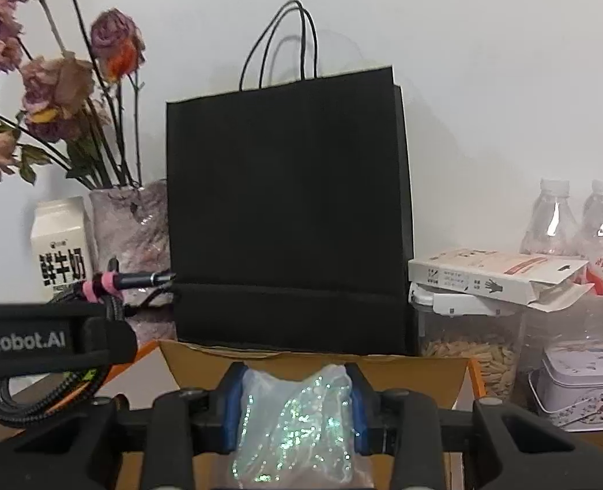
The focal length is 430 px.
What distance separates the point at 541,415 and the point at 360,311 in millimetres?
209

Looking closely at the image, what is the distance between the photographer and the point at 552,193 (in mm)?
390

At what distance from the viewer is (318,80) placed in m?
0.374

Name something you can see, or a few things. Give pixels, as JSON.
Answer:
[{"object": "crumpled iridescent plastic packet", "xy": [293, 423]}, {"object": "water bottles", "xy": [602, 236]}]

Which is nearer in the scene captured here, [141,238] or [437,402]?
[437,402]

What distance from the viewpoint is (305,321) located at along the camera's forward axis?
16.31 inches

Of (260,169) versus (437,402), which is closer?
(437,402)

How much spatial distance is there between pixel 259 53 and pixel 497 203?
337 mm

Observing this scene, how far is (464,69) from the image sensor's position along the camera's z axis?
0.425 metres

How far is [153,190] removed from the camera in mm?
465

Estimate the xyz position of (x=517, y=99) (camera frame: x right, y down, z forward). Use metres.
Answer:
(0.237, -0.163, 0.411)

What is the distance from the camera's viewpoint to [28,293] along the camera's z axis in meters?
0.747

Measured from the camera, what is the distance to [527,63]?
398 millimetres

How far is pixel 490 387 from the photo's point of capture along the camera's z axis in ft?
1.218

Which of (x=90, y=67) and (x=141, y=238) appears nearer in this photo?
(x=90, y=67)

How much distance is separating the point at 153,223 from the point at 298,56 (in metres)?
0.263

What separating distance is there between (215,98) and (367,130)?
0.166 m

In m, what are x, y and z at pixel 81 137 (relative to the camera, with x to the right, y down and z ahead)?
(-0.242, -0.122, 0.421)
